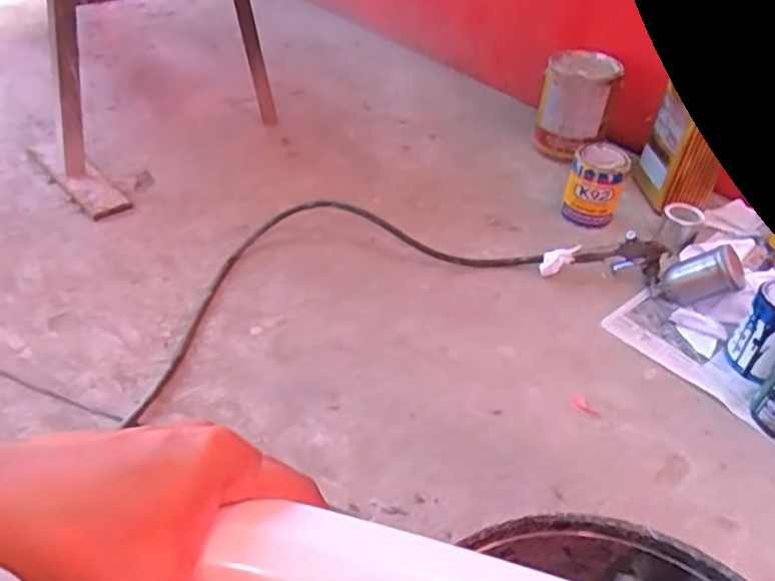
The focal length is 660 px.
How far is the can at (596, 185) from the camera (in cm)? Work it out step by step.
Endpoints: (609, 142), (578, 225)
True size ~ 17.4 cm
Size in the image = sqrt((609 - 578)**2 + (225 - 142)**2) = 89 px
Depth = focal length * true size / size in the image = 660 * 17.4 / 89 = 129.0 cm
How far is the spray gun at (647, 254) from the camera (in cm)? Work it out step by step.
Endpoints: (575, 257), (745, 280)
True size ~ 29.6 cm
Size in the image = sqrt((745 - 575)**2 + (280 - 257)**2) = 172 px
Depth = focal length * true size / size in the image = 660 * 29.6 / 172 = 113.6 cm
